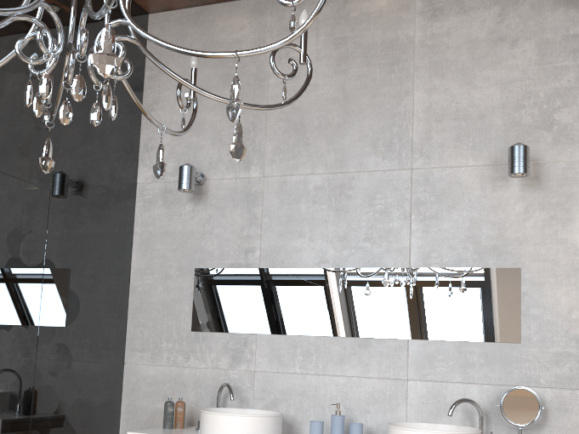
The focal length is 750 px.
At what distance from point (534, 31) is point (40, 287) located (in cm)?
290

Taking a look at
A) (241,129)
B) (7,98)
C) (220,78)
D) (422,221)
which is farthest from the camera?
(220,78)

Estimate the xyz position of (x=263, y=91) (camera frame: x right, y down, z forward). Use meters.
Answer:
(-0.15, -0.75, 4.55)

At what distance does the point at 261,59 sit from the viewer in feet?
15.1

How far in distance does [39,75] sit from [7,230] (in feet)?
5.28

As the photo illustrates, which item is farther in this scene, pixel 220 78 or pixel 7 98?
pixel 220 78

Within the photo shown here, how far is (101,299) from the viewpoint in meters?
4.33

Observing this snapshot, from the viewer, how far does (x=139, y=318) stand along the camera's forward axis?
14.9ft

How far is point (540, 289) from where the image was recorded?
3812 mm

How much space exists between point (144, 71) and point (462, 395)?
2788mm

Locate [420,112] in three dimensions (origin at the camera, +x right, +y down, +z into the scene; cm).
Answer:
(71, -57, 420)

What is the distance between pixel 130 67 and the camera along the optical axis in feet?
7.33

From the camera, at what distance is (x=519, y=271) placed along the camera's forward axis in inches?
152

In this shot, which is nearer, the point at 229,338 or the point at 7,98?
the point at 7,98

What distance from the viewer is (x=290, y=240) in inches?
170

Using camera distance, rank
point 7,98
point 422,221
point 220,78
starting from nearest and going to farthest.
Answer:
point 7,98, point 422,221, point 220,78

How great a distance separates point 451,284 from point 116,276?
195cm

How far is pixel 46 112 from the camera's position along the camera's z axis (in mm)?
2770

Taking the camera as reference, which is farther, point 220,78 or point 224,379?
point 220,78

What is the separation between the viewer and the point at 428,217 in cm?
407

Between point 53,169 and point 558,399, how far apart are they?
2.81m

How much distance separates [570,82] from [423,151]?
79cm

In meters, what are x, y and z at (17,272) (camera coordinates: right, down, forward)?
(-1.35, 0.27, 3.66)
